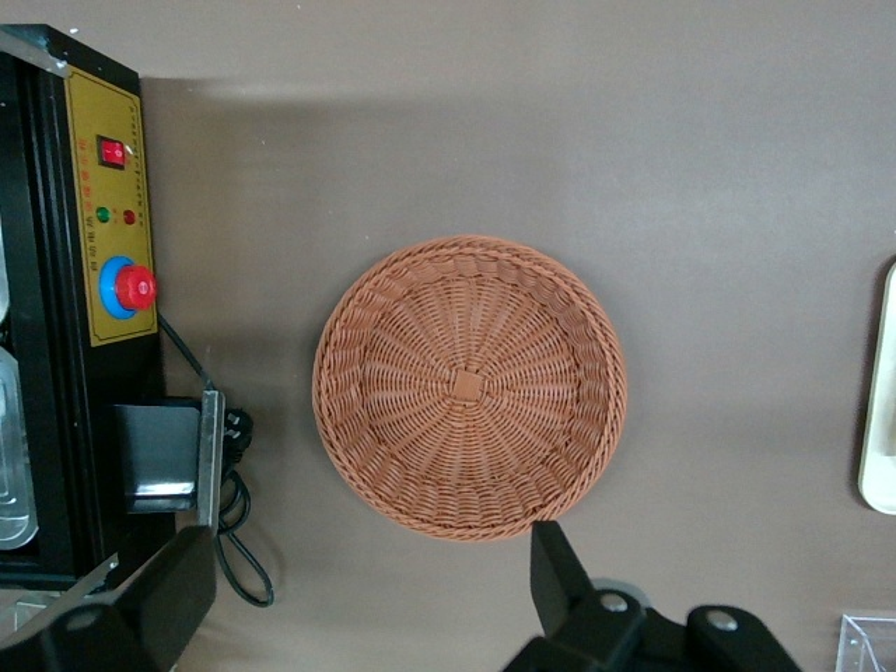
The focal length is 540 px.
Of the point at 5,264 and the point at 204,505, the point at 204,505 is lower.
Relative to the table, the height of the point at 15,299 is 5.4 inches.
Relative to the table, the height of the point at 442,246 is 2.2 inches.
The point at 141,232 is 1.2 inches above the table.
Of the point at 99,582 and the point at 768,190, the point at 768,190 is lower.
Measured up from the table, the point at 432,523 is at 1.9 inches.
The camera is 21.6 inches above the table.
